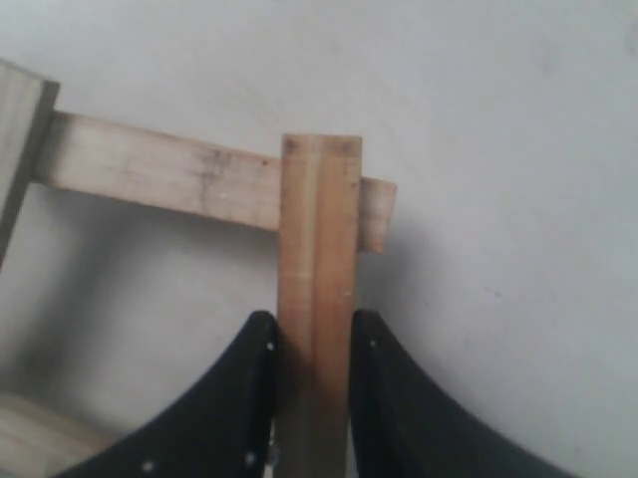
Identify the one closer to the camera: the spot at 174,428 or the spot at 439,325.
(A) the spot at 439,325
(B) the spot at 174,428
B
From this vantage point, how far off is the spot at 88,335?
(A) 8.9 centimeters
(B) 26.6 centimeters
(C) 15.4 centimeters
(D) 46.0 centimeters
C
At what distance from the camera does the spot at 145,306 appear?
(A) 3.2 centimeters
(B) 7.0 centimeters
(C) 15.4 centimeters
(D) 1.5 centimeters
C
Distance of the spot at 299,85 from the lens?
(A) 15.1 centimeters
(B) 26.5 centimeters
A
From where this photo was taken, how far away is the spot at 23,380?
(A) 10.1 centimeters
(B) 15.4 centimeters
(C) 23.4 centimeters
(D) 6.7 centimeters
B
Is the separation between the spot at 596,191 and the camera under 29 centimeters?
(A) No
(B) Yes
B
